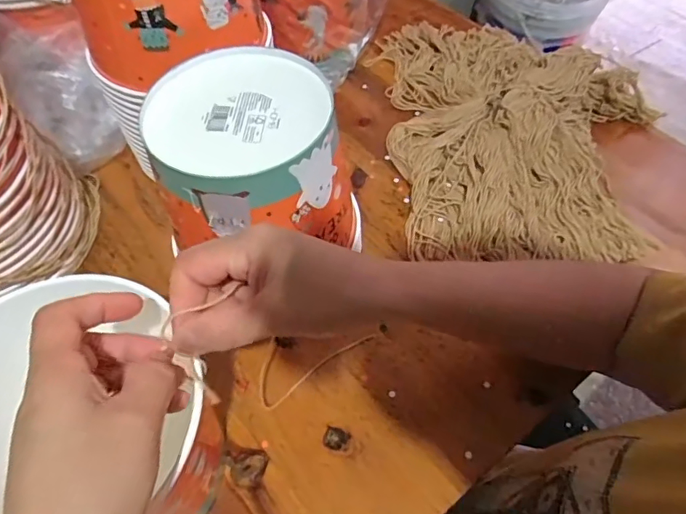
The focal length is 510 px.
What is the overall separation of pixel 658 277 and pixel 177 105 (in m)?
0.349

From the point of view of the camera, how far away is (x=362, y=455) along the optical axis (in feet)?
1.241

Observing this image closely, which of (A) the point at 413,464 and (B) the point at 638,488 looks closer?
(B) the point at 638,488

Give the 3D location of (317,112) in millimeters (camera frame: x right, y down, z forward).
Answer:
(-18, -99, 347)

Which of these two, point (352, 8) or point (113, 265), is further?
point (352, 8)

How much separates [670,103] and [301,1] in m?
1.524

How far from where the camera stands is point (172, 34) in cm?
38.6

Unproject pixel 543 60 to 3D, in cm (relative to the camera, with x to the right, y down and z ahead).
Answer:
(21.9, -21.5, 55.5)

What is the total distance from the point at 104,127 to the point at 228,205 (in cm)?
29.1

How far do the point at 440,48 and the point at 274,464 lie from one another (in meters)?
0.500

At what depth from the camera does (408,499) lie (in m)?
0.361

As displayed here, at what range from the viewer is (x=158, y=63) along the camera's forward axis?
0.400 metres

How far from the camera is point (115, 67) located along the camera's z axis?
416 mm

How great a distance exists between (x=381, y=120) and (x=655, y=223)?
0.959ft

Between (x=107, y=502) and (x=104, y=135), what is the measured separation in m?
0.433

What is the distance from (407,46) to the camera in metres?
0.632

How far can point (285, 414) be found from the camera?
1.300 feet

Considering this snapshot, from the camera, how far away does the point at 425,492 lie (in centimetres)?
36.4

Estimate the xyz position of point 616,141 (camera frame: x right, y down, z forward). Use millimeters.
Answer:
(299, -126, 555)

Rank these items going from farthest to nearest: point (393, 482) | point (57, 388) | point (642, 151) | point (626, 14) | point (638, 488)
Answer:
point (626, 14) → point (642, 151) → point (393, 482) → point (638, 488) → point (57, 388)

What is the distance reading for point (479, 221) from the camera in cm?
47.2

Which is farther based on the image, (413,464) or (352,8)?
(352,8)

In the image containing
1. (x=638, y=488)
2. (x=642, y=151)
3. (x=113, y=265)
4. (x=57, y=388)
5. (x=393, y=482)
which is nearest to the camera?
(x=57, y=388)
